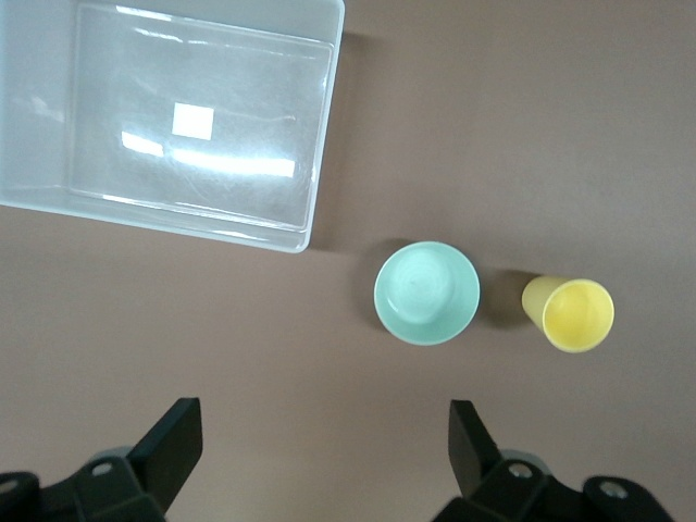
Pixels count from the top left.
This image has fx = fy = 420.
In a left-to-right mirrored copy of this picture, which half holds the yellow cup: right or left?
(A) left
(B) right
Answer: A
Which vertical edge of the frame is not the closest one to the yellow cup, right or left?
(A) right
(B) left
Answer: B
